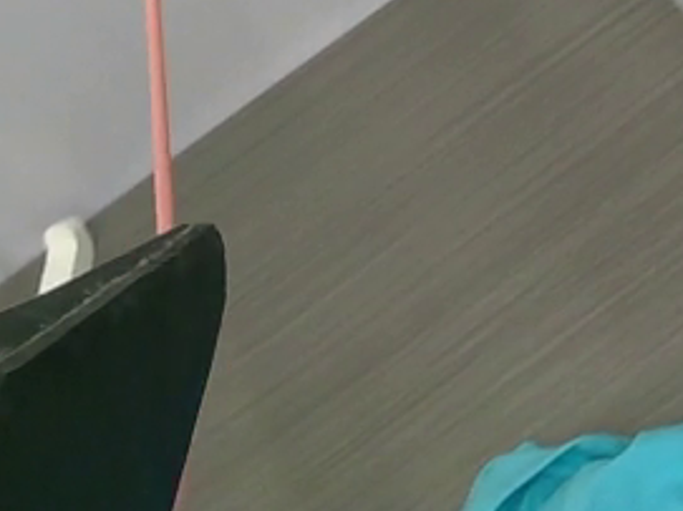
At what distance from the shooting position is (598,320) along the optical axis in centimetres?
58.0

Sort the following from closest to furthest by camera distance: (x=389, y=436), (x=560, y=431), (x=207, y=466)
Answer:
1. (x=560, y=431)
2. (x=389, y=436)
3. (x=207, y=466)

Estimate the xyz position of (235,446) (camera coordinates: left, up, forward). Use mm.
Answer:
(64, -121, 675)

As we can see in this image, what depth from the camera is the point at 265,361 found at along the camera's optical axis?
69.2 cm

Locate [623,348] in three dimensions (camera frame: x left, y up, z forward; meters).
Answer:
(-0.164, -0.055, 0.565)

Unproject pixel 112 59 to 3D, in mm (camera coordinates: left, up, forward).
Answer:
(163, 143, 740)

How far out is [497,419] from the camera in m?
0.589

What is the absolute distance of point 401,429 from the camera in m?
0.619

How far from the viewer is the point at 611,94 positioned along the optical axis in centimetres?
63.9

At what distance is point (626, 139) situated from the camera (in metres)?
0.619

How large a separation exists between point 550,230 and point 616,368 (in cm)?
10.3

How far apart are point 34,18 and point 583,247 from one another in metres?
0.398

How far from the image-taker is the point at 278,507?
0.641 meters

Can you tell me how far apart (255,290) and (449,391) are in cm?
17.5

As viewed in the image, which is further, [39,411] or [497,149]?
[497,149]

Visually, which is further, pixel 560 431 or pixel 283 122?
pixel 283 122

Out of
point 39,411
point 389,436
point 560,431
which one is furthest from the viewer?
point 389,436

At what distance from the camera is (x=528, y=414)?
580mm

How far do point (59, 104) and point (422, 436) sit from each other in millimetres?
365

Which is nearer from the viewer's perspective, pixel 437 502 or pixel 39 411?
pixel 39 411

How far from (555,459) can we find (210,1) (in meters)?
0.416

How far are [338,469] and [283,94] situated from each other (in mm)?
307

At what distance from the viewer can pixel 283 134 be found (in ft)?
2.539
